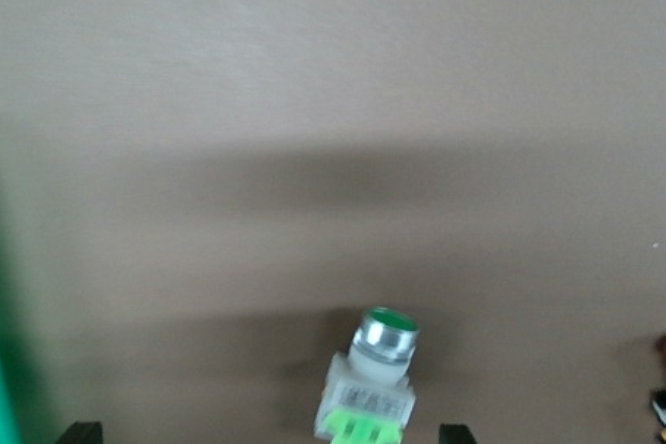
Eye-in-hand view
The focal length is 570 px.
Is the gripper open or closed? The gripper is open.
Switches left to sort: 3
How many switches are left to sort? There are 3 switches left to sort.
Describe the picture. A push-button switch with a green top and a silver ring lies on a plain brownish surface, with dark gripper tips at the bottom edge and blurry green at the left.
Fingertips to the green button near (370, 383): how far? about 10.6 cm
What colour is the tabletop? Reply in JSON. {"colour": "greyish brown"}
